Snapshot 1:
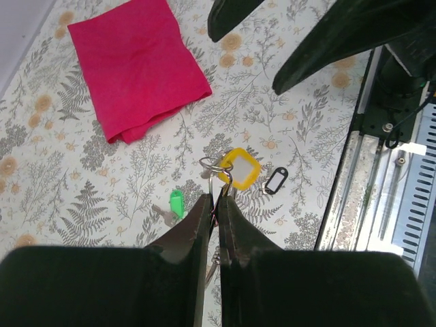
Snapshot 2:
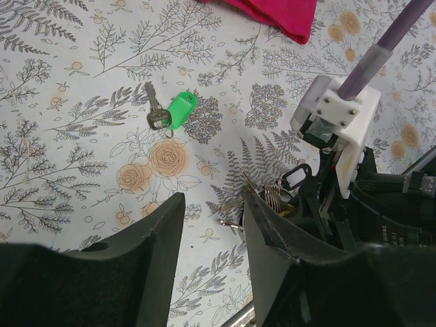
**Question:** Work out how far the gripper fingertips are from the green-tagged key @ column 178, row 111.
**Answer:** ~16.3 cm

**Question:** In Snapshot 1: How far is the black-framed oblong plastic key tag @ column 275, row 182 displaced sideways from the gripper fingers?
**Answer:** Right: 9.0 cm

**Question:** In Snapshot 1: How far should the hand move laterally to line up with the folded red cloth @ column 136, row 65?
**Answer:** Left: 15.4 cm

